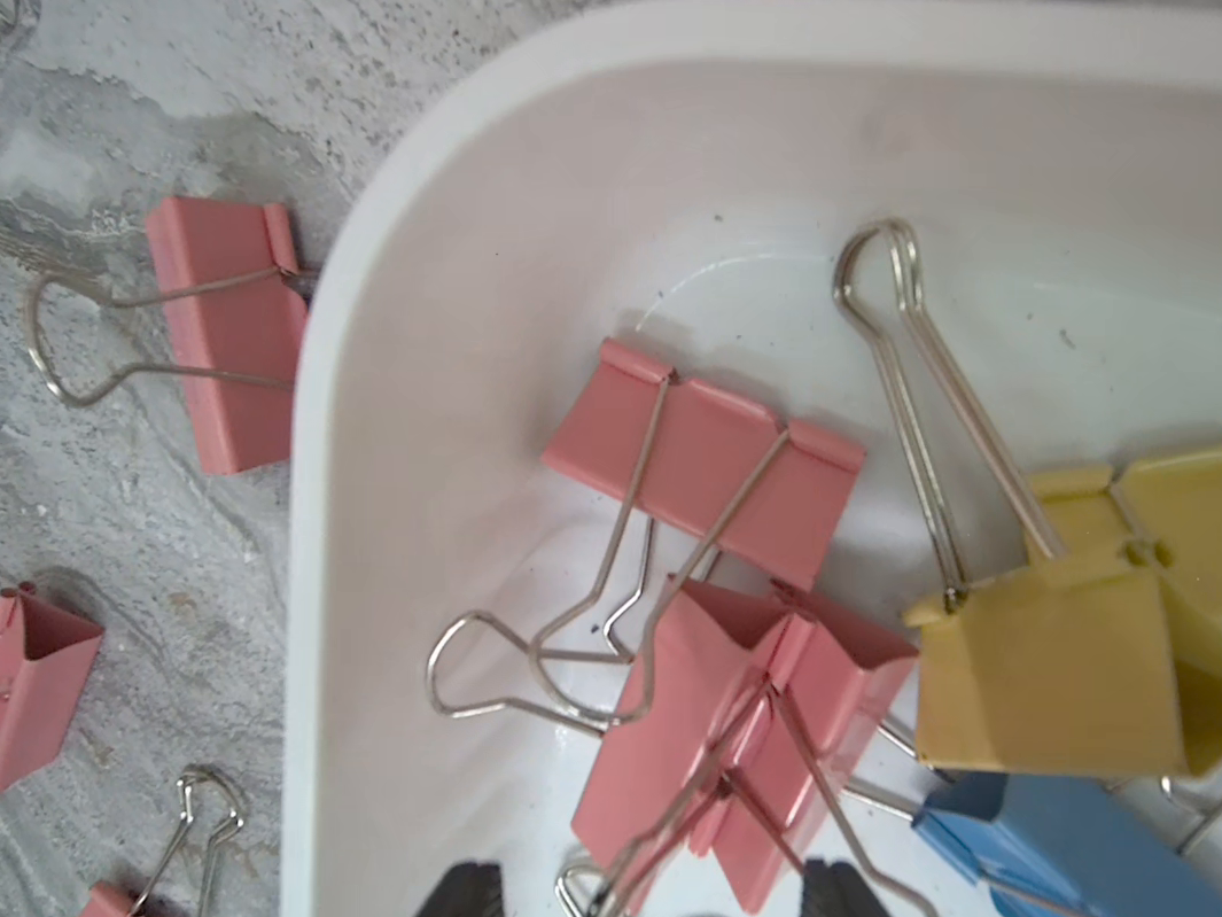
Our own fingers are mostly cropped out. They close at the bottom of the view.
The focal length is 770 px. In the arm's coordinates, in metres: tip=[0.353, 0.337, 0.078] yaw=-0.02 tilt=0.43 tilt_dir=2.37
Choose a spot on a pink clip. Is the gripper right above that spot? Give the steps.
Pink clip: pixel (744, 728)
Where the gripper would land: (726, 761)
Gap right in the picture ≈ 0.003 m
Gap up in the picture ≈ 0.005 m
Picture right, in the arm's axes = (cos(yaw), sin(yaw)) = (cos(-0.02), sin(-0.02)) = (1.000, -0.020)
Picture up, in the arm's axes = (-sin(yaw), cos(yaw)) = (0.020, 1.000)
Move = gap right · picture right + gap up · picture up = 0.003 · (1.000, -0.020) + 0.005 · (0.020, 1.000) = (0.003, 0.005) m
New position = tip + move = (0.353, 0.337) + (0.003, 0.005) = (0.356, 0.342) m
Length of the move = √(0.003² + 0.005²) = 0.006 m
Lined up (within 0.02 m)? 0.006 < 0.02, so yes
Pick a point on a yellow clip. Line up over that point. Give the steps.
Yellow clip: pixel (1068, 666)
Where the gripper would land: (726, 761)
Gap right in the picture ≈ 0.048 m
Gap up in the picture ≈ 0.024 m
Picture right, in the arm's axes = (cos(yaw), sin(yaw)) = (cos(-0.02), sin(-0.02)) = (1.000, -0.020)
Picture up, in the arm's axes = (-sin(yaw), cos(yaw)) = (0.020, 1.000)
Move = gap right · picture right + gap up · picture up = 0.048 · (1.000, -0.020) + 0.024 · (0.020, 1.000) = (0.048, 0.023) m
New position = tip + move = (0.353, 0.337) + (0.048, 0.023) = (0.401, 0.360) m
Length of the move = √(0.048² + 0.023²) = 0.053 m
Lined up already (within 0.02 m)? 0.053 ≥ 0.02, so no
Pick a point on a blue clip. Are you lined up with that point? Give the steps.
Blue clip: pixel (1090, 884)
Where the gripper would land: (726, 761)
Gap right in the picture ≈ 0.057 m
Gap up in the picture ≈ -0.015 m
Picture right, in the arm's axes = (cos(yaw), sin(yaw)) = (cos(-0.02), sin(-0.02)) = (1.000, -0.020)
Picture up, in the arm's axes = (-sin(yaw), cos(yaw)) = (0.020, 1.000)
Move = gap right · picture right + gap up · picture up = 0.057 · (1.000, -0.020) + (-0.015) · (0.020, 1.000) = (0.057, -0.016) m
New position = tip + move = (0.353, 0.337) + (0.057, -0.016) = (0.410, 0.321) m
Length of the move = √(0.057² + (-0.016)²) = 0.059 m
Lined up (within 0.02 m)? 0.059 ≥ 0.02, so no
